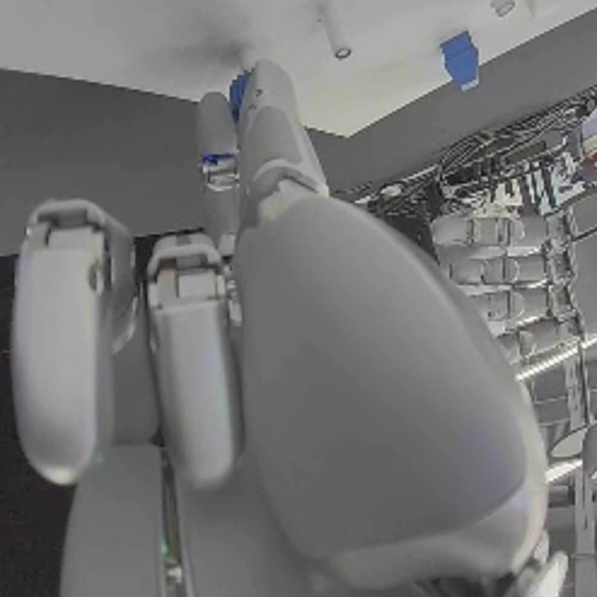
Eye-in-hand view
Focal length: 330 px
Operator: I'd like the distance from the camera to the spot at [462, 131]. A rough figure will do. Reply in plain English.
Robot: Its depth is about 16 in.
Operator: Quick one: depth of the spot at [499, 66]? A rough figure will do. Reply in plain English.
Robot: Estimated at 8 in.
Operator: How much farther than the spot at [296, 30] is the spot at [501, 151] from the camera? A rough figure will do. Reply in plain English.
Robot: Around 16 in deeper.
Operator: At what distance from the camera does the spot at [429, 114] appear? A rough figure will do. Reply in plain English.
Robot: Approximately 11 in.
